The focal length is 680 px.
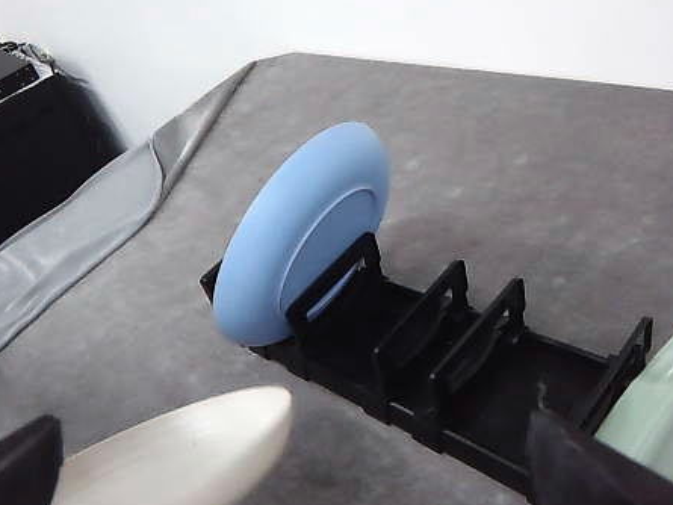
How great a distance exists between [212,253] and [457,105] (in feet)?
1.138

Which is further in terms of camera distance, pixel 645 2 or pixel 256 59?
pixel 256 59

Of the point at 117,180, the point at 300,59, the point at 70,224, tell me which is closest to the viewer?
the point at 70,224

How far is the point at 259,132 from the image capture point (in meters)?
0.936

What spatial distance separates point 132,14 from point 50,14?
399mm

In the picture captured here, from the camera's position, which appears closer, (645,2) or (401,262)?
(401,262)

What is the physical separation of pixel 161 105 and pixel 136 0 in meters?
0.268

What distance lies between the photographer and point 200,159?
0.922 metres

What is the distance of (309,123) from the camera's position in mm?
915

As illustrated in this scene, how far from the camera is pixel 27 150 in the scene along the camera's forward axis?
1.749 meters

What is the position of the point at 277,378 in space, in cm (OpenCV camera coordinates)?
(-5.0, 10.7, 57.4)

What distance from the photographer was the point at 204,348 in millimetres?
629

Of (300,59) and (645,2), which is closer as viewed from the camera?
(645,2)

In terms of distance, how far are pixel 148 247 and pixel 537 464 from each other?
2.355 feet

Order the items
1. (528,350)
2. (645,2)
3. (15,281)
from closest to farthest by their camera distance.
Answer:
1. (528,350)
2. (645,2)
3. (15,281)

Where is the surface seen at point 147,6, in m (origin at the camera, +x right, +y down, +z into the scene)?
(-0.364, -0.473, 1.316)

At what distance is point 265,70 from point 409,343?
0.709 m

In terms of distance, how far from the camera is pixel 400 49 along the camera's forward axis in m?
0.964

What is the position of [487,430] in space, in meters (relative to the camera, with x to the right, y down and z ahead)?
(0.104, 0.123, 0.476)

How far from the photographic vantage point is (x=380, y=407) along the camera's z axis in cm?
50.2

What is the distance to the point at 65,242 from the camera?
84.4cm

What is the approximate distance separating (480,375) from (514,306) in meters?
0.057

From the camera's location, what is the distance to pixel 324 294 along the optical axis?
0.546 meters
